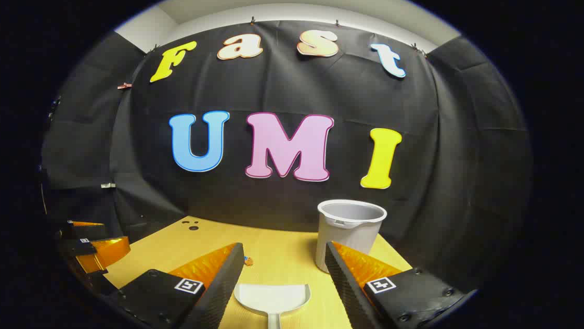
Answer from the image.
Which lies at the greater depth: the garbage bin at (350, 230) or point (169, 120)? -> point (169, 120)
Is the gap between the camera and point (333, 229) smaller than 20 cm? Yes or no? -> no
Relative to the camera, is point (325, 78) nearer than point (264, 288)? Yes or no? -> no
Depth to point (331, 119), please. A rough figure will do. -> 65 cm
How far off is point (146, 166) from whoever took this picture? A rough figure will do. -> 65 cm
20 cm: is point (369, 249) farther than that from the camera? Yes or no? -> yes
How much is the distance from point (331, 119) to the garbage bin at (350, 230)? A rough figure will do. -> 49 cm
